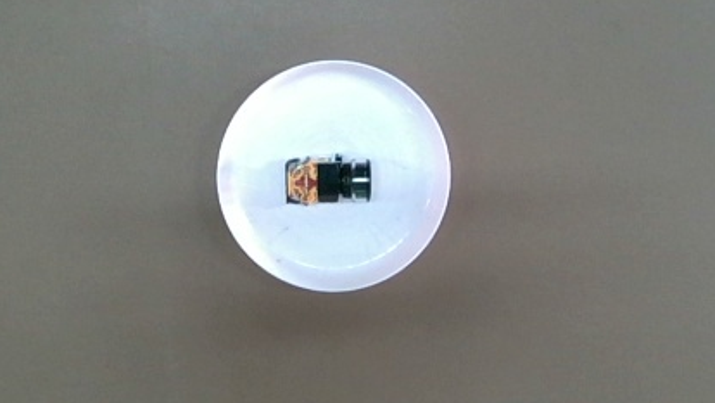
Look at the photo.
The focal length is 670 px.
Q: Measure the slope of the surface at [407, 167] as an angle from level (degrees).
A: 6
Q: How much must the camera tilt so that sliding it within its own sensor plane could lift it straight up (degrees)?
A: 79
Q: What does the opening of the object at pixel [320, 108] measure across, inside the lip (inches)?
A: 7
